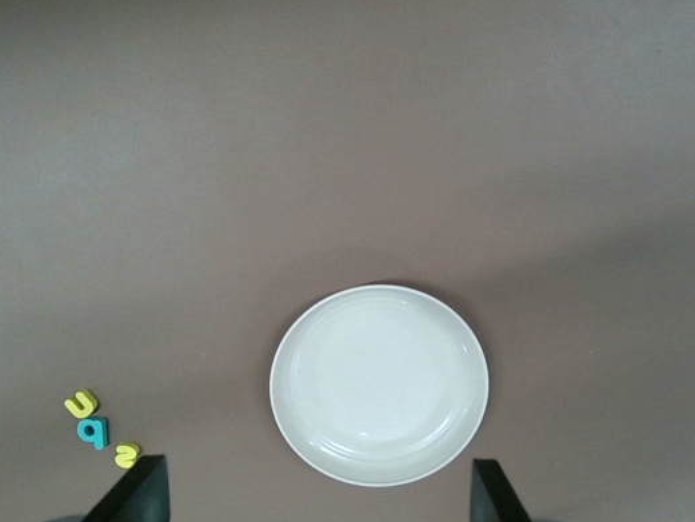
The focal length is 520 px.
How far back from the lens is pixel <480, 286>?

46.6 centimeters

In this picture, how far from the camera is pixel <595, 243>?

45.7 centimeters

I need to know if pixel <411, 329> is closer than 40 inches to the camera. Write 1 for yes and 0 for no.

1

